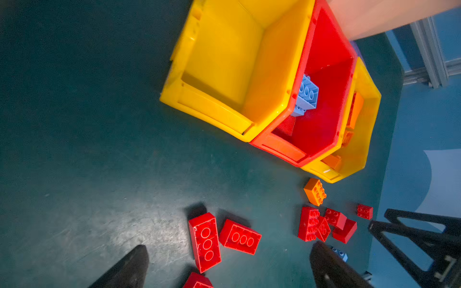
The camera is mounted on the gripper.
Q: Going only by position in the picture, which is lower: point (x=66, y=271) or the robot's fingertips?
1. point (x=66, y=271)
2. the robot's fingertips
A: 1
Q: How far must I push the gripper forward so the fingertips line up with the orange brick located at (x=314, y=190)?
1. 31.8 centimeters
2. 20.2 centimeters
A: 2
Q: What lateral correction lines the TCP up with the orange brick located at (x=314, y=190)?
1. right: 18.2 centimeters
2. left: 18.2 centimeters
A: 1
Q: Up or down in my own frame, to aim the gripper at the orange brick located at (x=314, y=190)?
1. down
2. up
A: 1
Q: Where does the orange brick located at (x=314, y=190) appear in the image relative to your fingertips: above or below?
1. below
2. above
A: 2
